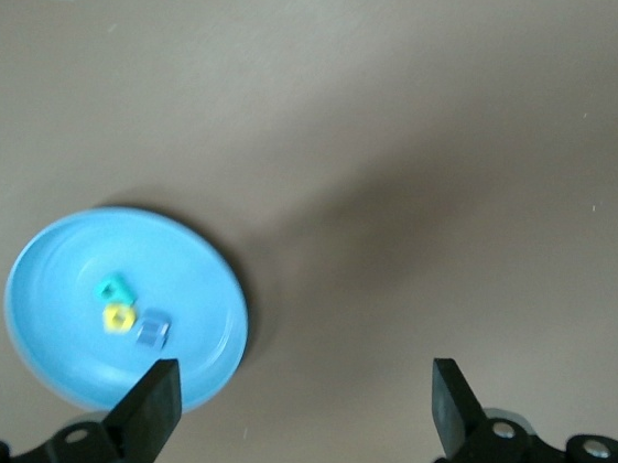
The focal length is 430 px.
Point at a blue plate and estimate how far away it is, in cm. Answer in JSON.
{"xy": [185, 289], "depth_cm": 36.8}
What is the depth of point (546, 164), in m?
0.351
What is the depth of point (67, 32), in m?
0.312
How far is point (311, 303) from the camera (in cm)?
38.3
